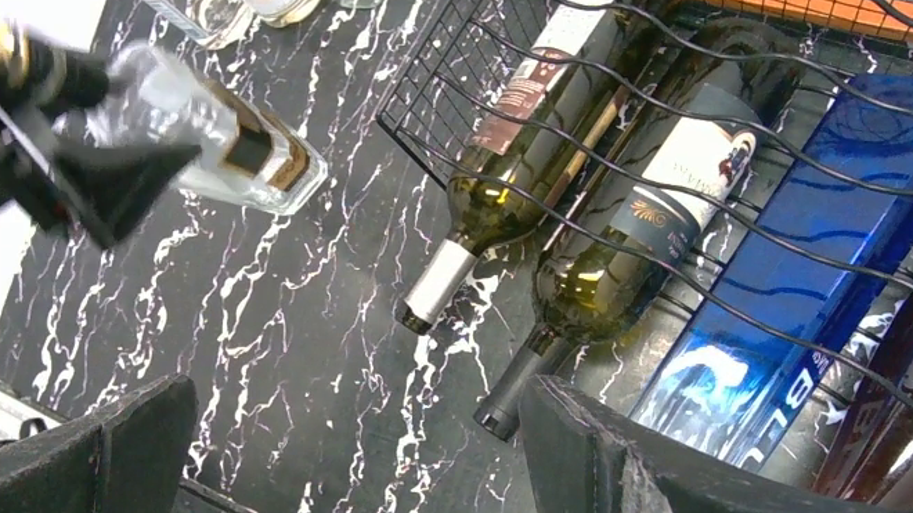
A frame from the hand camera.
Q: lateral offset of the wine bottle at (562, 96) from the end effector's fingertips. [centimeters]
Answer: Right 12 centimeters
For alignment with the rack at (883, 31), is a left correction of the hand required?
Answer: No
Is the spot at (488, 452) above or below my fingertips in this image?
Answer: Below
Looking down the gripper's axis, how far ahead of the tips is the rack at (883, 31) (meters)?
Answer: About 0.28 meters
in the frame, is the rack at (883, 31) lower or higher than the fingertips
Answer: Higher
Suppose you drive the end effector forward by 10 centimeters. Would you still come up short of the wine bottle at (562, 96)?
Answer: Yes
